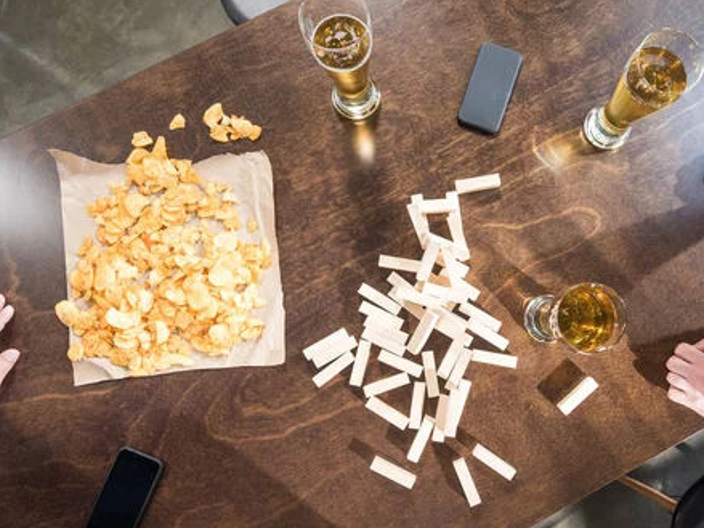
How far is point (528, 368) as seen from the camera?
149 centimetres

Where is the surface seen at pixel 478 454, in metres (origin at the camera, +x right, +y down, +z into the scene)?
(0.29, 0.44, 1.45)

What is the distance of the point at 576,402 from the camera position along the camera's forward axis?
1.47m

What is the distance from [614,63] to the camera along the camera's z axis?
1.57 meters

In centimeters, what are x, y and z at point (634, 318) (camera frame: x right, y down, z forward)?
(65, 13, 151)

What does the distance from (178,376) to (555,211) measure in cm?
98

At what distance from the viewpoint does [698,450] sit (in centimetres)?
250

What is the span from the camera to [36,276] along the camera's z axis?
4.91 ft

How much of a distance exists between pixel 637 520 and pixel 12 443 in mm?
2219

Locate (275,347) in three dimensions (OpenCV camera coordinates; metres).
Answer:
(-0.18, 0.20, 1.48)

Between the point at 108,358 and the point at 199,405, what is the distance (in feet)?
0.81

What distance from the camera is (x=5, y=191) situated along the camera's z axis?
4.97ft

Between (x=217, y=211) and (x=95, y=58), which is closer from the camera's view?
(x=217, y=211)

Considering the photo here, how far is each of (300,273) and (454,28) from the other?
2.34 ft

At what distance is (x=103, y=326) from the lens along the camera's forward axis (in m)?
1.46

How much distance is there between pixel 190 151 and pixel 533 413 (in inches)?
40.6

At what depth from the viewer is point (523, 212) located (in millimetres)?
1534

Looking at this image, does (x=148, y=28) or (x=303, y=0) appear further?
(x=148, y=28)

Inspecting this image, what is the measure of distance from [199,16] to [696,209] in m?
2.14

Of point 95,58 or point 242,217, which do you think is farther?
point 95,58

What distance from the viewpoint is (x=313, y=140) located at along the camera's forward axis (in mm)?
1545
